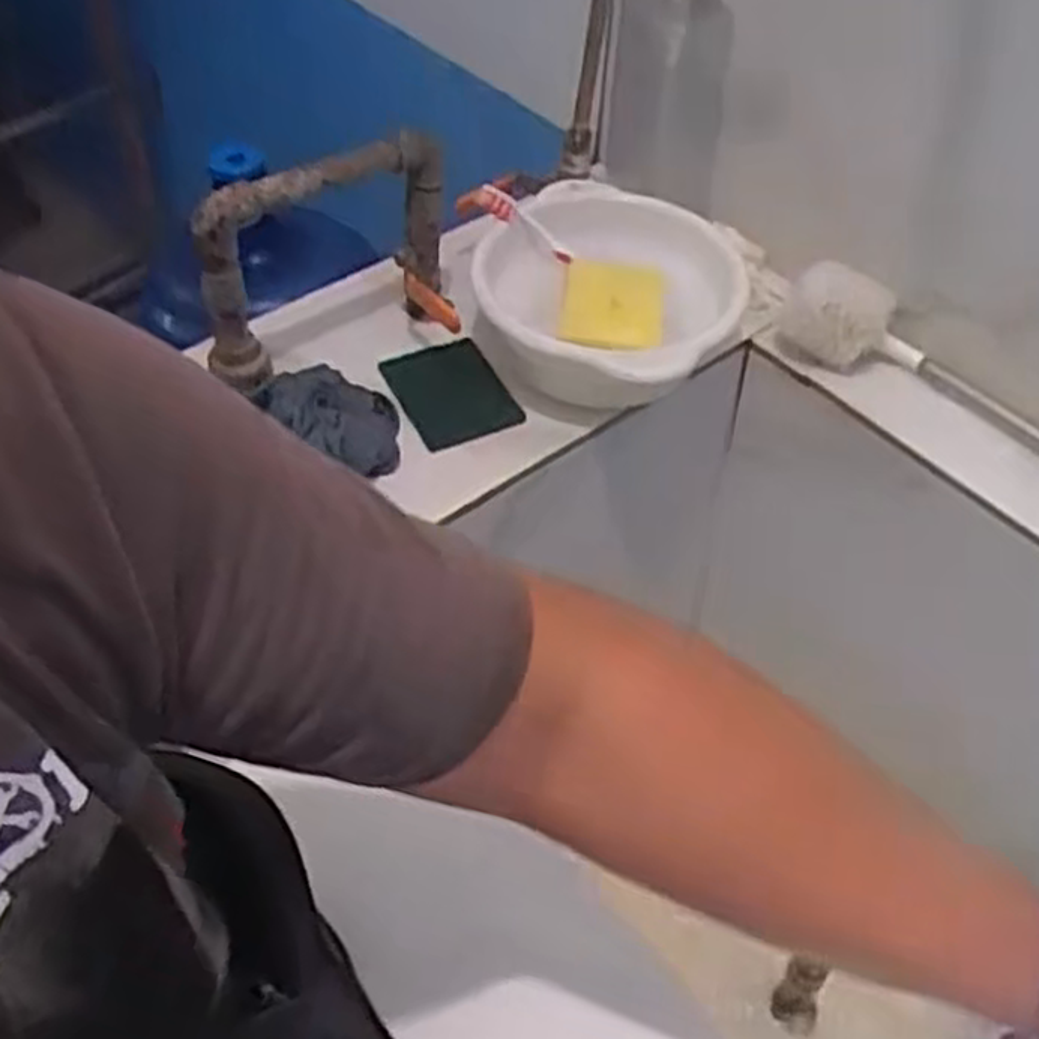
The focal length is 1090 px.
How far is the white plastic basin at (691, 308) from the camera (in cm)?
81.5
